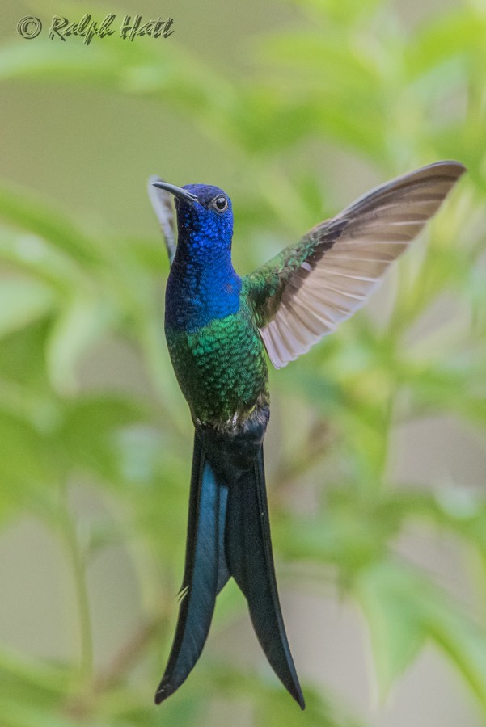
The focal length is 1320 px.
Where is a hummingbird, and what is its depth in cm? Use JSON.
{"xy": [238, 375], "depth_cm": 38.6}
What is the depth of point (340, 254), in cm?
42.9
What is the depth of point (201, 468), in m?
0.367
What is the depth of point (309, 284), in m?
0.449
